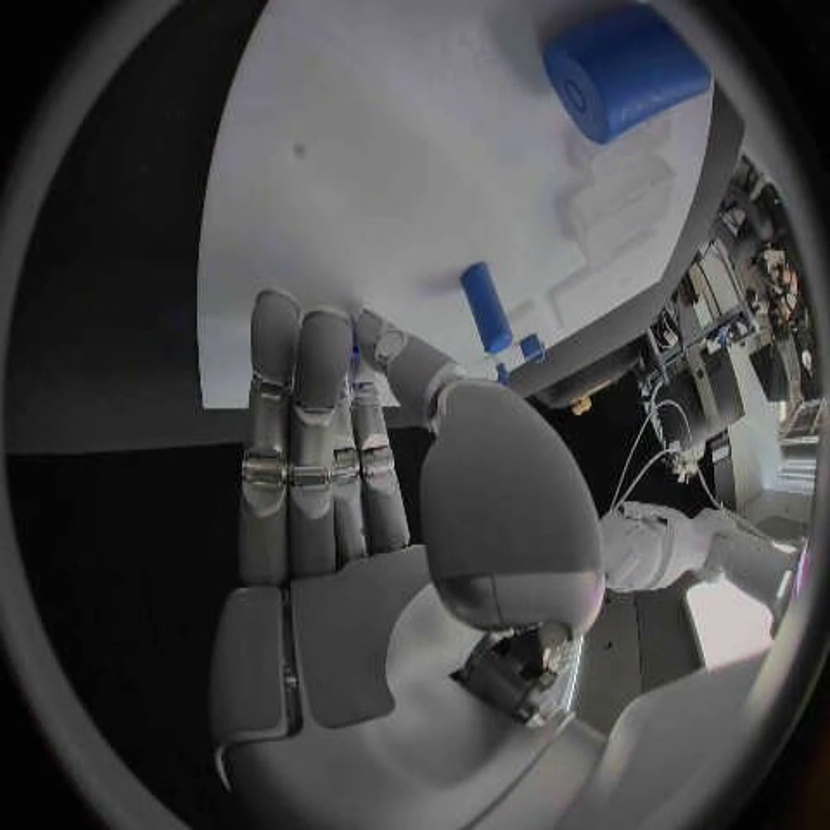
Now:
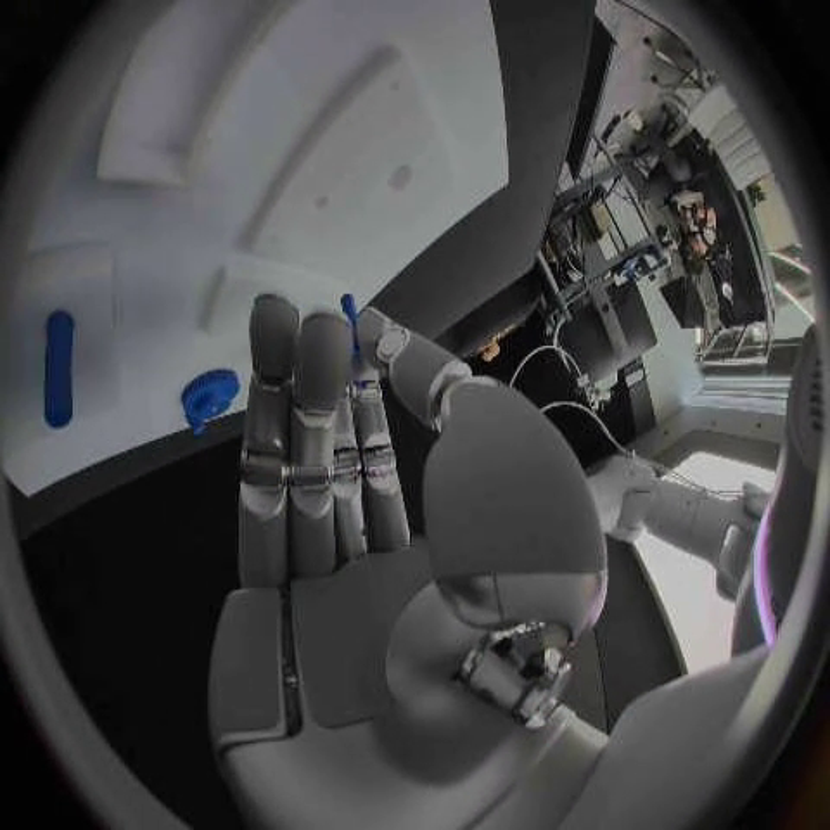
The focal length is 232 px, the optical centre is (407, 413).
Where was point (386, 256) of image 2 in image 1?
[585, 318]
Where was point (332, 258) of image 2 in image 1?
[568, 314]
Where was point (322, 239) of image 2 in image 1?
[575, 302]
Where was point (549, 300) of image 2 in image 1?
[647, 361]
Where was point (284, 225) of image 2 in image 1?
[572, 290]
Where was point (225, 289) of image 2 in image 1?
[521, 312]
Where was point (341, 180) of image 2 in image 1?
[604, 276]
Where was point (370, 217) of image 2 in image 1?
[598, 296]
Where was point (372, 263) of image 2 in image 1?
[577, 321]
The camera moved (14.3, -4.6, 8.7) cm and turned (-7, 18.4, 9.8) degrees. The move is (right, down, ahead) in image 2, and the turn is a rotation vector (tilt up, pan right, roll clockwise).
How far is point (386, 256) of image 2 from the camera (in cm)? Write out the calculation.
In image 1: (585, 318)
Lens distortion: too large to triangulate
Depth ≈ 19.4 cm
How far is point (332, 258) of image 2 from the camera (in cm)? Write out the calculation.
In image 1: (568, 314)
Lens distortion: too large to triangulate
Depth ≈ 15.6 cm
